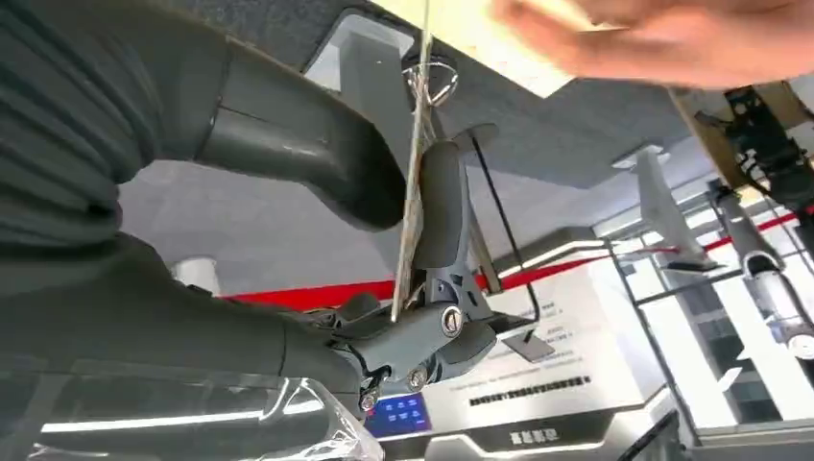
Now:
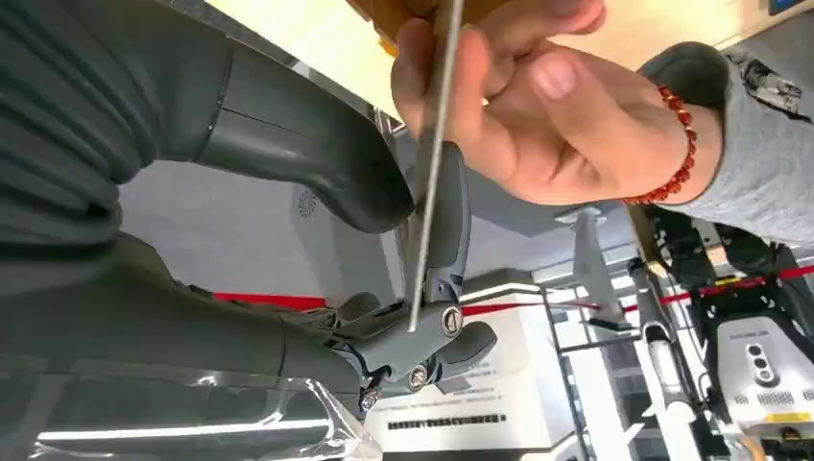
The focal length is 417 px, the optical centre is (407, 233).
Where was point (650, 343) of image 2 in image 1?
[755, 275]
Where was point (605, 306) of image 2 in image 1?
[684, 248]
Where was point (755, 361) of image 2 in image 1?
out of view
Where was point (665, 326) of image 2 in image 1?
[771, 254]
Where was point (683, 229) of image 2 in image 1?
[779, 142]
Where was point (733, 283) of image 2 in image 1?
out of view
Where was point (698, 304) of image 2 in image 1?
[808, 224]
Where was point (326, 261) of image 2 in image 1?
[392, 242]
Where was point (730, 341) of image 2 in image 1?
out of view
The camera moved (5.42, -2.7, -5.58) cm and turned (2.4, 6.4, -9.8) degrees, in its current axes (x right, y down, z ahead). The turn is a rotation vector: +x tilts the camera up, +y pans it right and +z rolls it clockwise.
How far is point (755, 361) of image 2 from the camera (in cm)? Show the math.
Same point in image 1: out of view, so can't triangulate
Depth by eye ~ 137.7 cm
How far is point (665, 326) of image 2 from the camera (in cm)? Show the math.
Same point in image 1: (771, 254)
Lens distortion: small
With the camera's turn undone = (771, 254) rotated by (-2.4, -6.4, 9.8) degrees = (689, 322)
Parallax in x = 689 - 665 = 24 px
Pixels from centre = 689 - 407 = 282 px
Depth = (focal length * move right - pixels from centre * move ahead) / parallax = (417 * 5.42 - 282 * (-5.58)) / 24 = (2260.14 - (-1573.56)) / 24 = 3833.7 / 24 = 159.7 cm
